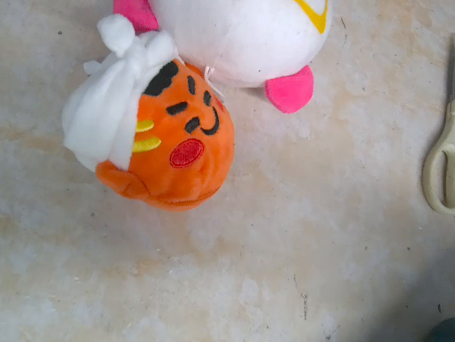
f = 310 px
1. Would a 4 inches slot accommodate the small orange plush at pixel (x=182, y=149) widthwise? Write 1 for yes and 0 for no.
1
2. What's the distance from my viewpoint to the small orange plush at pixel (x=182, y=149), in inches? Leave out the unit.
6.2
